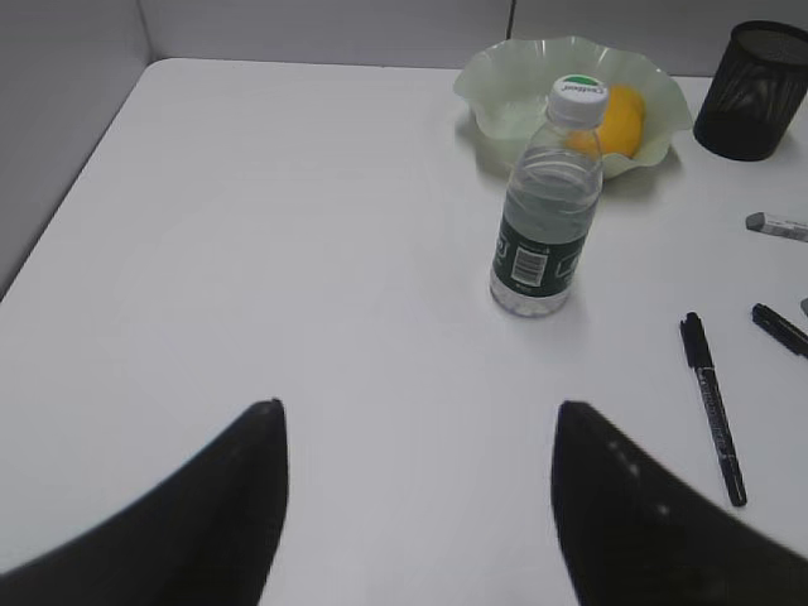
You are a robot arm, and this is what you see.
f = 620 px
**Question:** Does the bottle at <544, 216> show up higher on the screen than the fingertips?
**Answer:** yes

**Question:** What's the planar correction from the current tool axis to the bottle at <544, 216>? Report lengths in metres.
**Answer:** right by 0.084, then down by 0.029

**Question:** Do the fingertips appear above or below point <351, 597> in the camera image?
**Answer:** above

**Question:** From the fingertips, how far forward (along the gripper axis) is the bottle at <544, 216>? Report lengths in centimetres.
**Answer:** 27.7

